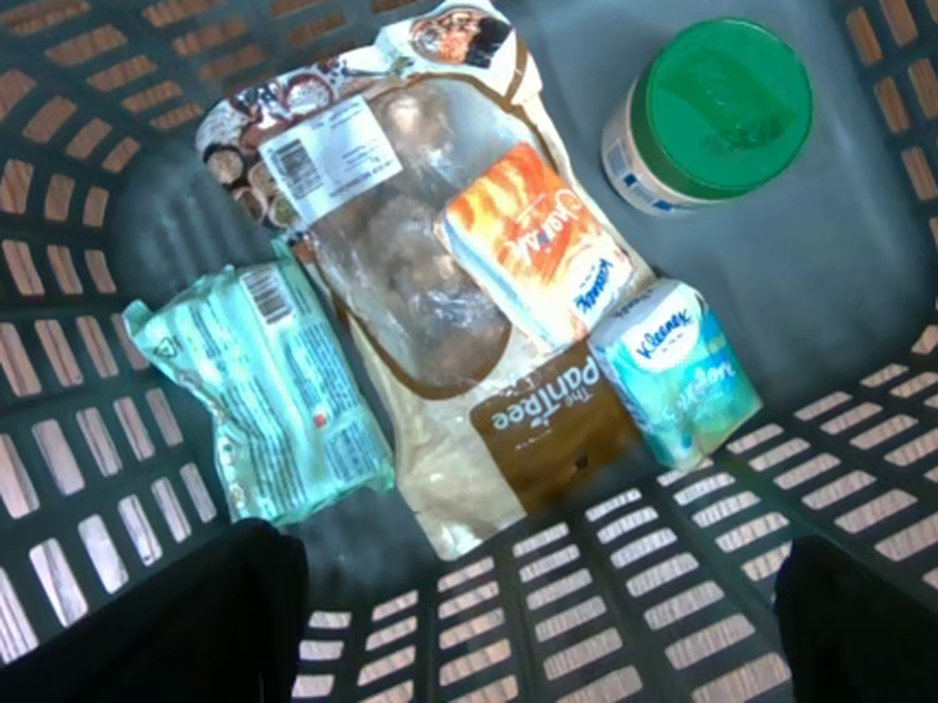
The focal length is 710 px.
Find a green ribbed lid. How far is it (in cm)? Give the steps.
Location: (721, 94)
Opposite edges: (657, 176), (786, 47)
Apparent span = √((786 − 657)² + (176 − 47)²) = 182 px
Physical span ≈ 6.6 cm
Distance from the camera = focal length × physical span / apparent span = 710 × 6.6 / 182 = 25.7 cm
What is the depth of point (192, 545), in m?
0.279
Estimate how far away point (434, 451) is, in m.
0.307
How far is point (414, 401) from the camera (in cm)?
30.8
